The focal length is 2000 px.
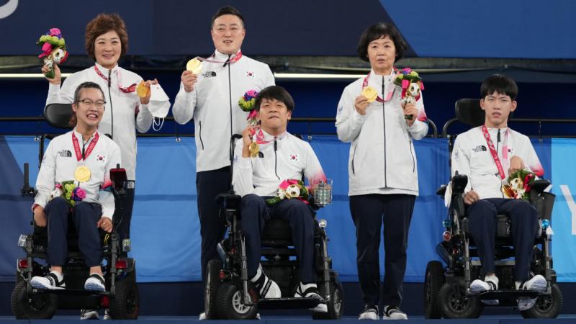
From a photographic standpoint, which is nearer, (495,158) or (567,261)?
(495,158)

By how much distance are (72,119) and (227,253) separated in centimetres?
163

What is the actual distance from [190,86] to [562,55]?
520 cm

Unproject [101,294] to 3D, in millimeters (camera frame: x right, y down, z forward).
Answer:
(-1064, 760, 11414)

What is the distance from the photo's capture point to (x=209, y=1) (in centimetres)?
1666

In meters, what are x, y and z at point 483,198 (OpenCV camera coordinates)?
(1.20, 0.22, 12.24)

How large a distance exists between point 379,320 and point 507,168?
201 centimetres

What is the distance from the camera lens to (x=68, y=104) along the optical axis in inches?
491

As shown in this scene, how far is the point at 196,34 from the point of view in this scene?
16.6m

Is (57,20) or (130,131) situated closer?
(130,131)

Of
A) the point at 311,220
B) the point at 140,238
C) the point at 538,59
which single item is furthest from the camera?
the point at 538,59

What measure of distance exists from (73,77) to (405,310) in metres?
3.80

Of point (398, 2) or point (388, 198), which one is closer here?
point (388, 198)

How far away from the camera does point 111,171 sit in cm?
1163

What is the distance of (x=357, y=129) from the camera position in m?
12.3

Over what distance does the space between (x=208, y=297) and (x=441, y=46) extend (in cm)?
563

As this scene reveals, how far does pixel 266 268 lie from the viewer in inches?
456

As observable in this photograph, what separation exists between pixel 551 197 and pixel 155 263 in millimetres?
3721

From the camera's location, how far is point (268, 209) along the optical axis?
11562 mm

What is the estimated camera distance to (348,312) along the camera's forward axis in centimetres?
1535

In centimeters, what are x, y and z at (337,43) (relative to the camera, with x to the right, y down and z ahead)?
(41, -99, 1670)

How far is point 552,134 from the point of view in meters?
18.9

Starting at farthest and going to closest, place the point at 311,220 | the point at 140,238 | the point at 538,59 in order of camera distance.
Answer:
the point at 538,59 > the point at 140,238 > the point at 311,220
